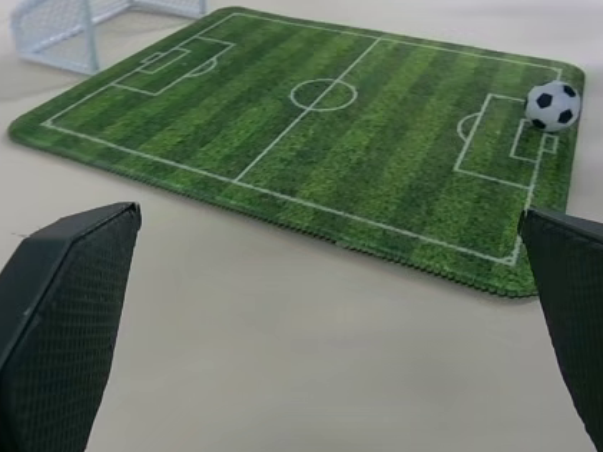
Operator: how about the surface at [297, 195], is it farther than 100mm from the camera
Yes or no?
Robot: yes
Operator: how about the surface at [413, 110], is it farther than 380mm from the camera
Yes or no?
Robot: no
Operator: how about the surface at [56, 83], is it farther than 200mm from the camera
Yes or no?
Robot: yes
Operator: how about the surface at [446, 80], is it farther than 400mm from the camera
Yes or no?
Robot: no
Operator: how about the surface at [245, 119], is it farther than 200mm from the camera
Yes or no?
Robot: yes
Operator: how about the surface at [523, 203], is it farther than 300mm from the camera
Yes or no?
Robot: no
